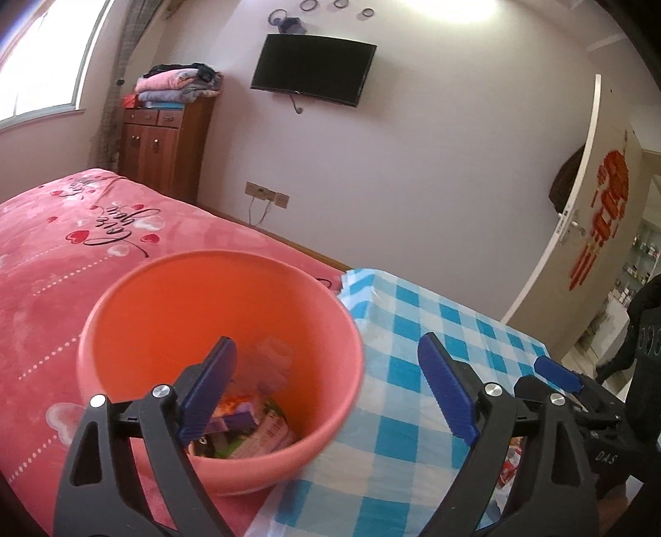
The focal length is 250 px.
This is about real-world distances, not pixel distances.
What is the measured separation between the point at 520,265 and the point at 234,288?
1.761m

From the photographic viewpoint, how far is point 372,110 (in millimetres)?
1258

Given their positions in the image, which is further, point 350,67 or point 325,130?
point 325,130

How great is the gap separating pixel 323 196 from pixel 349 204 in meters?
0.175

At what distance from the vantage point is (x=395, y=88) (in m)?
1.156

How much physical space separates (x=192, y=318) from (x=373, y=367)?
253 mm

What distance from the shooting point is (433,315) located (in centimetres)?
50.7

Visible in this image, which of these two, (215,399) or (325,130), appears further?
(325,130)

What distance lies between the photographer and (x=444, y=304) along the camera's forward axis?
561 mm

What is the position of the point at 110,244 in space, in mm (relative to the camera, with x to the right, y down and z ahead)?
(-590, -70, 503)

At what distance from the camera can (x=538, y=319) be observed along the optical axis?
1099 mm

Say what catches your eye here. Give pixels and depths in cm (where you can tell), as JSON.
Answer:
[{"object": "orange bucket", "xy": [165, 313], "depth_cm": 21.5}, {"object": "pink bed cover", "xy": [62, 256]}, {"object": "open door", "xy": [578, 215]}, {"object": "wall television", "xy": [313, 70], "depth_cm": 115.7}, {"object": "blue-checked table", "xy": [414, 336]}]

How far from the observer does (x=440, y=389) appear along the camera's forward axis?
0.284 feet

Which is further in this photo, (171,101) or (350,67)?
(171,101)

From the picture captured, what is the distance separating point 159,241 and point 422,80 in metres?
1.515

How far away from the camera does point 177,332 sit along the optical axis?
23.4cm

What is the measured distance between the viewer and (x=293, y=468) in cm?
9.7

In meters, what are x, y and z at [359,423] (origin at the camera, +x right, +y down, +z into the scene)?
(0.039, 0.185, 0.263)
